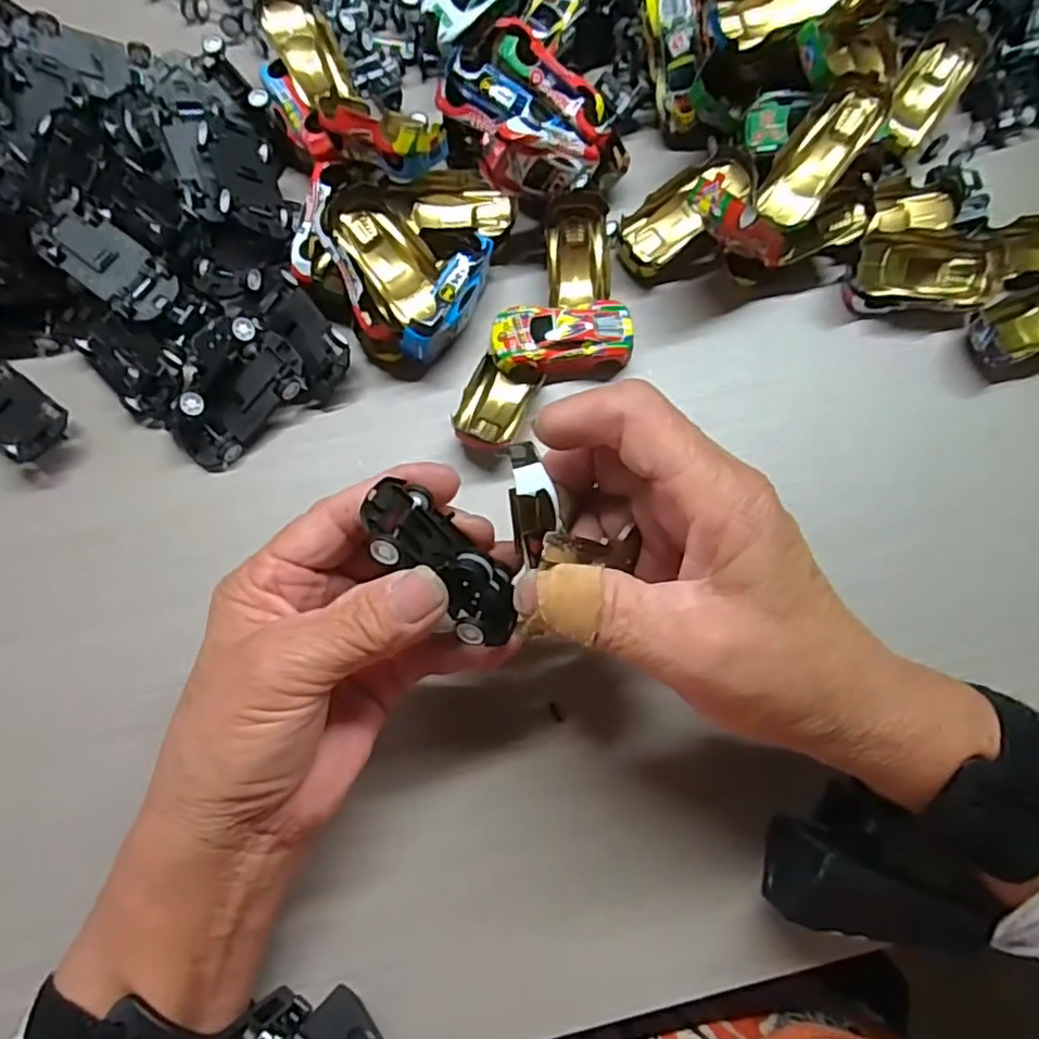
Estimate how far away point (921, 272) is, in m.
0.30
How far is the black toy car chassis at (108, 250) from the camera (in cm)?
29.6
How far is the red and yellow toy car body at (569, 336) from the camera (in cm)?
30.0
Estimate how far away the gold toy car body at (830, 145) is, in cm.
29.7
